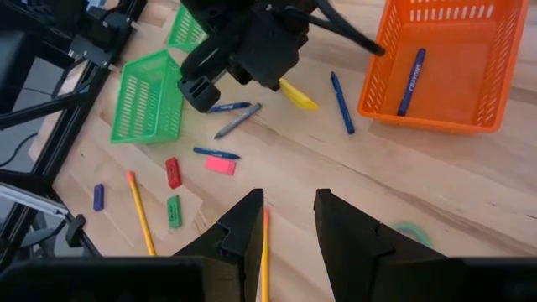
**How far in front of the end effector tip, along its axis, is the blue pen located at column 336, row 85? Round it.**
about 26 centimeters

**How far in front of the end effector tip, along its axis, is the pink eraser located at column 221, row 164? Round it.**
about 27 centimeters

**How far in front of the end effector tip, along its axis, is the red eraser located at column 172, row 164? Round it.**
about 32 centimeters

**How far in front of the end effector tip, along its axis, is the green eraser located at column 174, row 204? Round it.**
about 27 centimeters

**How far in front of the end effector tip, along its axis, is the orange bin located at column 466, row 30? Round it.**
about 22 centimeters

**Move the jaws to point at the blue pen located at column 336, row 85: how far each way? Round it.**
8 centimeters to the right, then 2 centimeters up

**Must the end effector translate rightward to align with the orange bin located at column 466, row 30? (yes/no)**
yes

